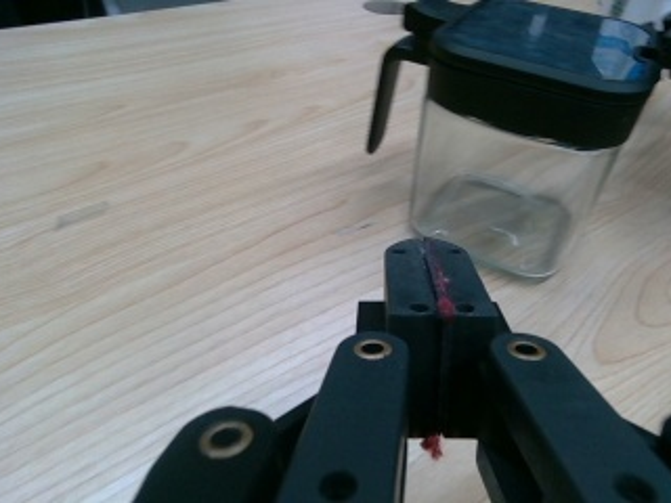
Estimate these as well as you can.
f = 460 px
the camera and the surface at (36,137) more than 51 centimetres apart? Write 1 for yes and 0 for no.
=> 0
the camera and the surface at (200,164) more than 45 centimetres apart? Write 1 for yes and 0 for no.
=> 0
the camera and the surface at (154,212) more than 40 centimetres apart? Write 1 for yes and 0 for no.
=> 0
the camera and the surface at (189,267) more than 50 centimetres apart? Write 1 for yes and 0 for no.
=> 0
the camera and the surface at (53,399) more than 29 centimetres apart? Write 1 for yes and 0 for no.
=> 0
the camera and the surface at (99,309) more than 7 centimetres apart? Write 1 for yes and 0 for no.
=> 1
How far does the camera sit from the surface at (250,397)?
=> Approximately 15.4 centimetres
Roughly how far is the surface at (53,399) from the surface at (200,164) in the actual scene?
=> Approximately 13.7 centimetres
